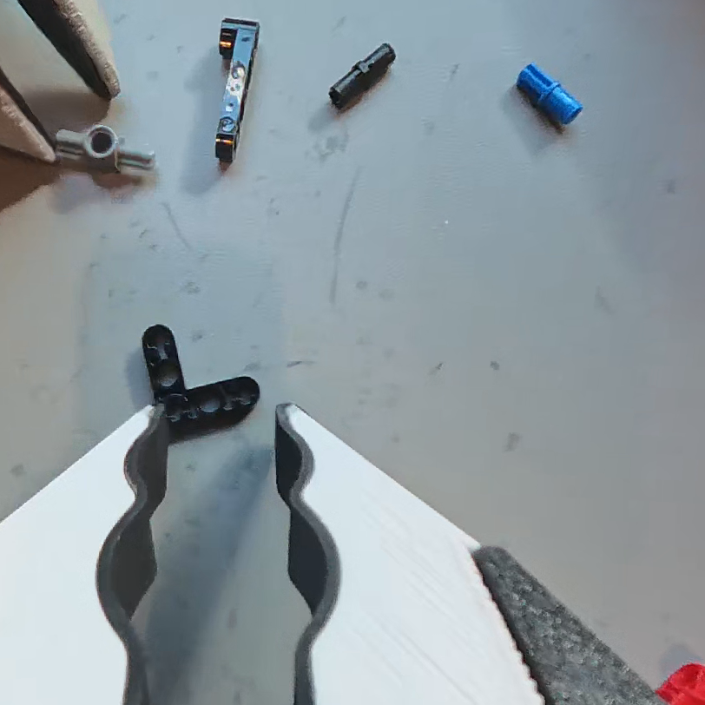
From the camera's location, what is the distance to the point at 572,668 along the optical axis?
79 millimetres

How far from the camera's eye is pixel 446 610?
0.279ft

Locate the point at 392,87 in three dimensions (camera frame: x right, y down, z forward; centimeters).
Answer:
(0.6, -5.8, 18.0)

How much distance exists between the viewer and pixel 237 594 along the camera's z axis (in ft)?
0.49

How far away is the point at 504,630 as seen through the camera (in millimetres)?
83

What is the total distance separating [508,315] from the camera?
0.17 m

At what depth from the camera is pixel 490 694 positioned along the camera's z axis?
74 mm

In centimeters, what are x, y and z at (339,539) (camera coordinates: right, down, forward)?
(-0.2, 2.7, 9.6)

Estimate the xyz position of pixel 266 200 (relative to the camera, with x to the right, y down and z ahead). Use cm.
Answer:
(-2.2, -3.3, 17.1)

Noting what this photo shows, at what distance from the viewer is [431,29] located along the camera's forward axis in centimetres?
18.4

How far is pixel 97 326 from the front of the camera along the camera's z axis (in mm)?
159

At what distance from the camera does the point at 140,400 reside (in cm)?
15.6
